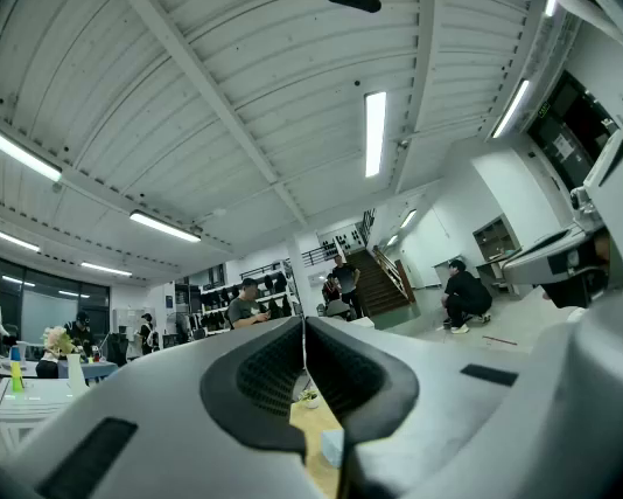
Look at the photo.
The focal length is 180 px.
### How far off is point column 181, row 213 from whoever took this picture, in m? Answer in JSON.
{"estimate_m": 2.46}

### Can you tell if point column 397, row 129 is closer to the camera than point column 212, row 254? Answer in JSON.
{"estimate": true}

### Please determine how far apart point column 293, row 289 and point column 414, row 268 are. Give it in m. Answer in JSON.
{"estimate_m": 4.49}

